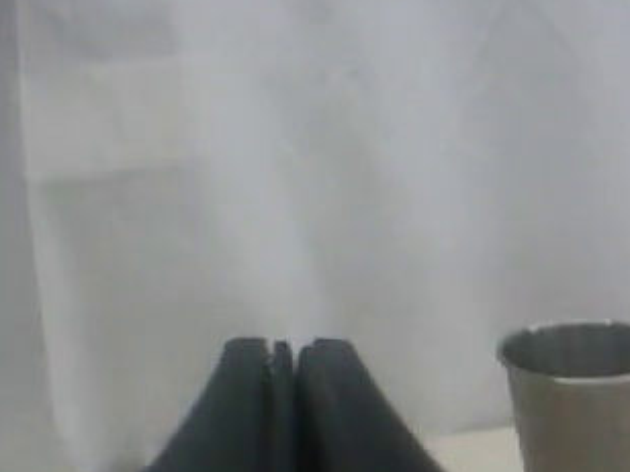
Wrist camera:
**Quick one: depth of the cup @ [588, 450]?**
20.2 inches

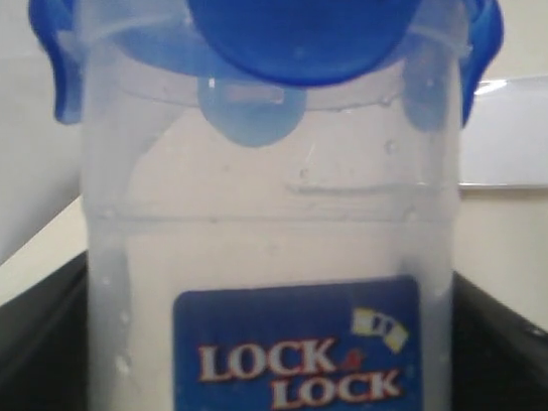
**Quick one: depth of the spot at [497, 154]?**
15.3 inches

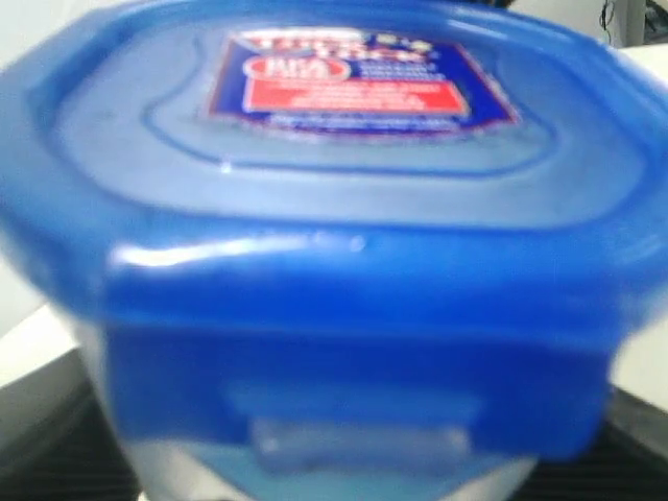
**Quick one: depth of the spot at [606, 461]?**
2.6 inches

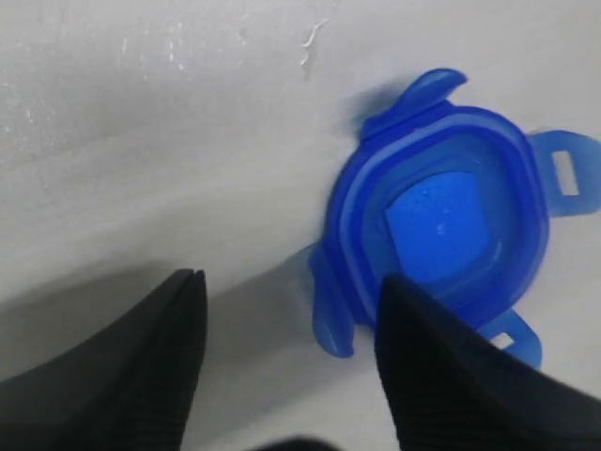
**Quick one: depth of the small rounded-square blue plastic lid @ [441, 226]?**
6.3 inches

